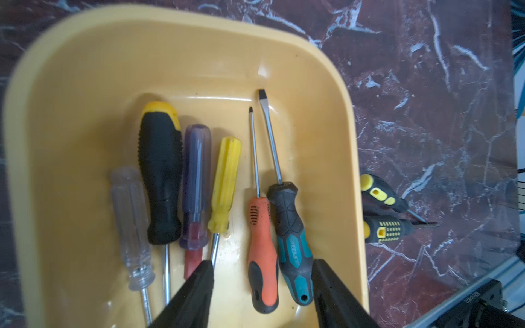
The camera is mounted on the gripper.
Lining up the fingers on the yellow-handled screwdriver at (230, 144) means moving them 24mm left and 37mm up.
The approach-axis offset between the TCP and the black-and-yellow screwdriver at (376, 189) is 101mm.
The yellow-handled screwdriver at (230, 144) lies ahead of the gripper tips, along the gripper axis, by 69mm.
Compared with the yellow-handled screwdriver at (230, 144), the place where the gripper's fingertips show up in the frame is lower.
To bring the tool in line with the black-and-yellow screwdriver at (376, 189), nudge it right.
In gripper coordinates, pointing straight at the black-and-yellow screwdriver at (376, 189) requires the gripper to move down.
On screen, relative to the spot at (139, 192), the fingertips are lower.
